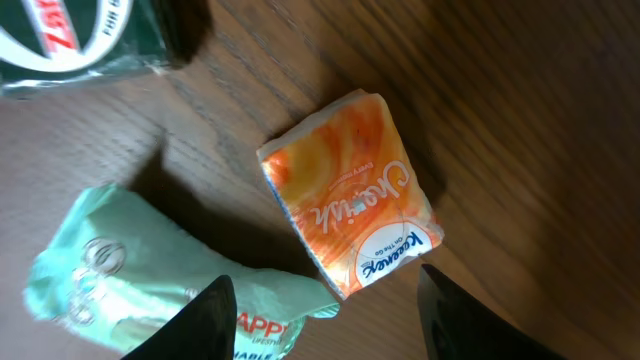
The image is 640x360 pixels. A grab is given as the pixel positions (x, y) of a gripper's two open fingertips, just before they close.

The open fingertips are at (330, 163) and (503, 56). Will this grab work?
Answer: No

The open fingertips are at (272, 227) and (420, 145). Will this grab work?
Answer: Yes

